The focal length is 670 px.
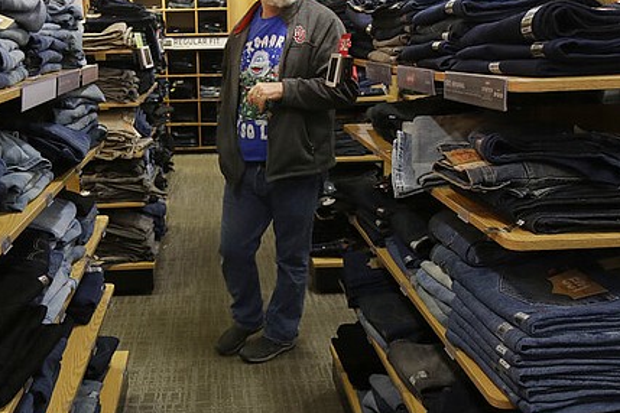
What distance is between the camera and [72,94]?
101 inches

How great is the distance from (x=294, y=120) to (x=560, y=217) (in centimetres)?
164

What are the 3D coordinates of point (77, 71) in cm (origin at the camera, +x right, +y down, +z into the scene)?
(-79, -45, 227)

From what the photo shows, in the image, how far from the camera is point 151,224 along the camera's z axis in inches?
166

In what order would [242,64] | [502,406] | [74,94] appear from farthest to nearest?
[242,64]
[74,94]
[502,406]

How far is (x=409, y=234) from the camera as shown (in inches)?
87.2

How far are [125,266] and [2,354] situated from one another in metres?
2.82

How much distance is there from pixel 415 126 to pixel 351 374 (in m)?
1.19

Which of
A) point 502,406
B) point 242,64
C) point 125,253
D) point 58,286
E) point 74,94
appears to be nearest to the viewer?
point 502,406

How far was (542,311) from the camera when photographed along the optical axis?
4.59 ft

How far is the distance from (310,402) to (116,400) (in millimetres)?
871

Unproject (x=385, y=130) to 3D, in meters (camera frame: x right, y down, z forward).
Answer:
(0.29, -0.29, 2.65)

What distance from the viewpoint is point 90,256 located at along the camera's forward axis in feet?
8.25

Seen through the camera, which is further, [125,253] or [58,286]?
[125,253]

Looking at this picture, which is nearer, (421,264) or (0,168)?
(0,168)

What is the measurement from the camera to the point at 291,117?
2894 mm

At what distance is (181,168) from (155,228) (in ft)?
11.8

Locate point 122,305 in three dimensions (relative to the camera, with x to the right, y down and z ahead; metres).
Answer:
(-1.15, 0.61, 4.06)

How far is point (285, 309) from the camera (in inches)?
132

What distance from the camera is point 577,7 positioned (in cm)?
139

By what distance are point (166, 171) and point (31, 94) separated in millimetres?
5796

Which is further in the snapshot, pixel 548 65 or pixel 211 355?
pixel 211 355

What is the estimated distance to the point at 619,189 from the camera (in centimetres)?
145
